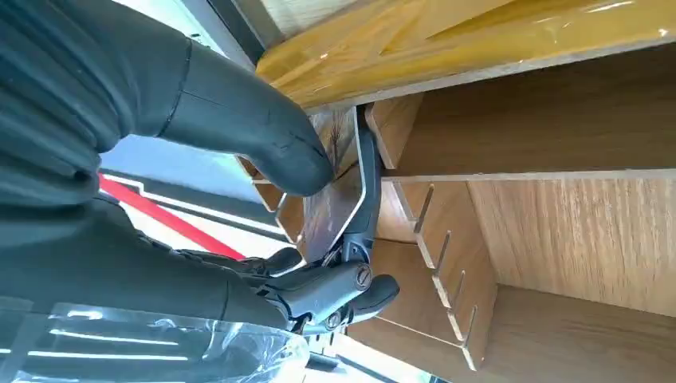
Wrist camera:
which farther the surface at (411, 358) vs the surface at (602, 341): surface at (411, 358)
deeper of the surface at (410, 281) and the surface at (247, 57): surface at (410, 281)
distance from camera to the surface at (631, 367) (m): 0.177
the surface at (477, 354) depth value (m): 0.201
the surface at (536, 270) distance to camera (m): 0.203
